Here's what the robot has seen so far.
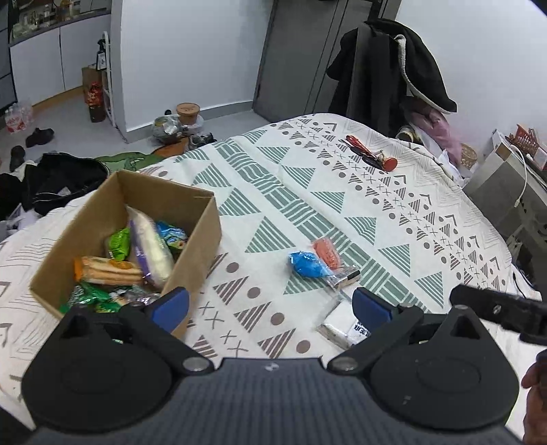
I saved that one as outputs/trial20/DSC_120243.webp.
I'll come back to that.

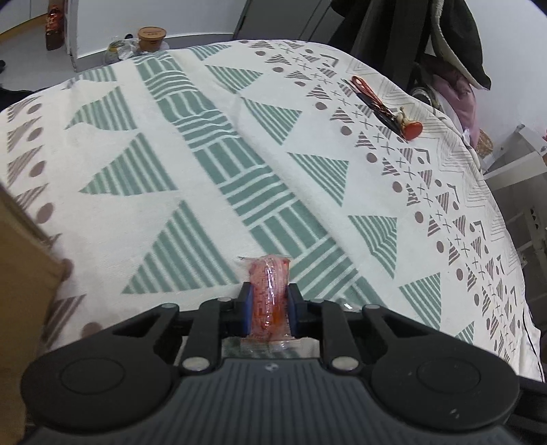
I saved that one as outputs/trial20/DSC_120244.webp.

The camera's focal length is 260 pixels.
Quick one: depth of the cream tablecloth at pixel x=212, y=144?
around 21.5 centimeters
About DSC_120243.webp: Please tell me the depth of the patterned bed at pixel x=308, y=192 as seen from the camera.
around 47.7 centimeters
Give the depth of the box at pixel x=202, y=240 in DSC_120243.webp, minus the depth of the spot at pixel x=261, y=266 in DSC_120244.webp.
11.8 centimeters
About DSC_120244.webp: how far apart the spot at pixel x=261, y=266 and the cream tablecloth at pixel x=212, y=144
around 12.5 centimeters
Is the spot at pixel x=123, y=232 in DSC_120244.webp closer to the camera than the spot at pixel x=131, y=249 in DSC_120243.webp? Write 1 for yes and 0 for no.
1
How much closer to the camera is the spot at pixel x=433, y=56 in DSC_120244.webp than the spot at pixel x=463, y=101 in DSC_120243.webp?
23.9 centimeters
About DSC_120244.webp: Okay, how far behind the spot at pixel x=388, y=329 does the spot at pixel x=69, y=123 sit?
around 9.3 centimeters
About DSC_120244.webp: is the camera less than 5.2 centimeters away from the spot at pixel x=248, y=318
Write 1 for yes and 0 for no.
0
